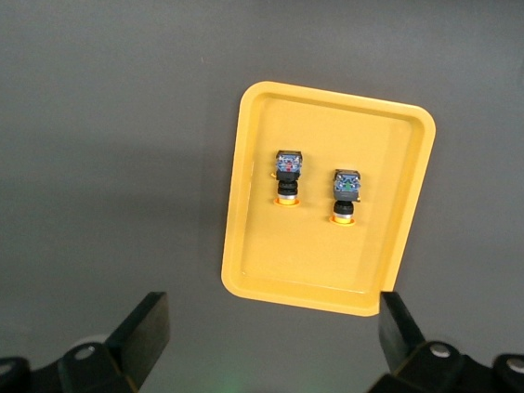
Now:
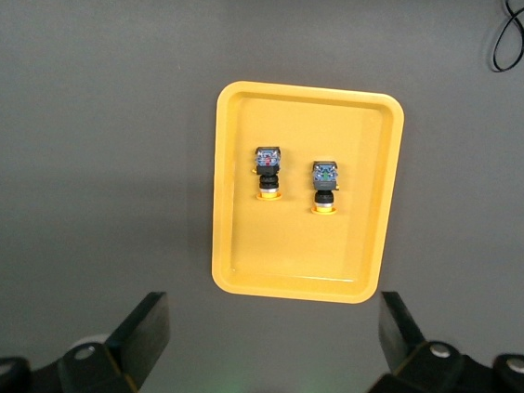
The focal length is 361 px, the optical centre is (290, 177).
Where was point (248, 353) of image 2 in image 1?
[251, 356]
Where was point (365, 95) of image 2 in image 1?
[397, 105]
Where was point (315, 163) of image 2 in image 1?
[337, 172]
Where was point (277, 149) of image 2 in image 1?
[299, 154]
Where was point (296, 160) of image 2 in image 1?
[318, 166]
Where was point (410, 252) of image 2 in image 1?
[426, 268]
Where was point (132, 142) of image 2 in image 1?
[147, 135]
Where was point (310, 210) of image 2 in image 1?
[328, 219]
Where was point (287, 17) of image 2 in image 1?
[321, 16]
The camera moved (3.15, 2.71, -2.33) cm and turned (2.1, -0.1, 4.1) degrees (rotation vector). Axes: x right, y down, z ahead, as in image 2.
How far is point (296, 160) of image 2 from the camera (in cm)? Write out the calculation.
In image 1: (318, 166)
Lens distortion: small
With the camera's turn undone = (318, 166) rotated by (-2.1, 0.1, -4.1) degrees = (318, 177)
Disparity in x = 318 - 296 = 22 px
Pixels from centre = 318 - 290 = 28 px
Depth = (focal length * move right - pixels from centre * move ahead) / disparity = (361 * 3.15 - 28 * (-2.33)) / 22 = (1137.15 - (-65.24)) / 22 = 1202.39 / 22 = 54.7 cm
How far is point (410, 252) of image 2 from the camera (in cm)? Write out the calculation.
In image 1: (426, 268)
Lens distortion: small
With the camera's turn undone = (426, 268) rotated by (-2.1, 0.1, -4.1) degrees = (435, 272)
Disparity in x = 435 - 410 = 25 px
Pixels from centre = 435 - 290 = 145 px
Depth = (focal length * move right - pixels from centre * move ahead) / disparity = (361 * 3.15 - 145 * (-2.33)) / 25 = (1137.15 - (-337.85)) / 25 = 1475 / 25 = 59.0 cm
